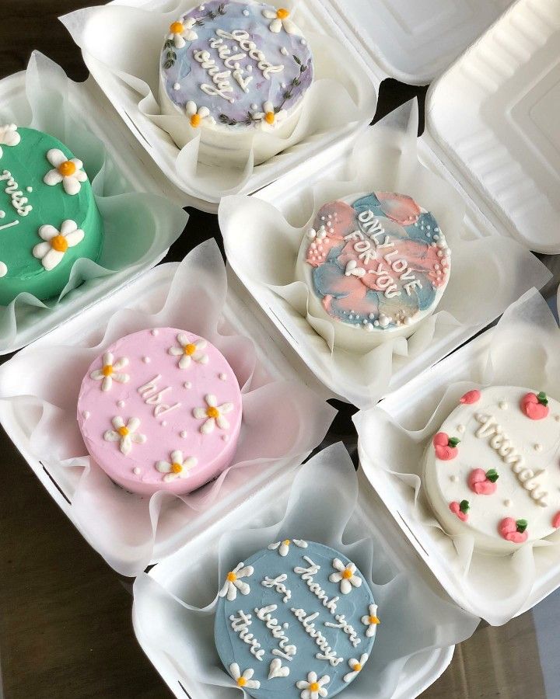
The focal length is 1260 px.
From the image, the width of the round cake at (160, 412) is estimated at 10.2 cm.
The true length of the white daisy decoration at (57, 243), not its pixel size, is 3.3 cm.
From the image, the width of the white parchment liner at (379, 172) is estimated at 19.3 cm.
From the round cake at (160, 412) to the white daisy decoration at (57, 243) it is 12.6 cm.
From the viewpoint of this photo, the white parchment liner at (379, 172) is 85.7 cm away.
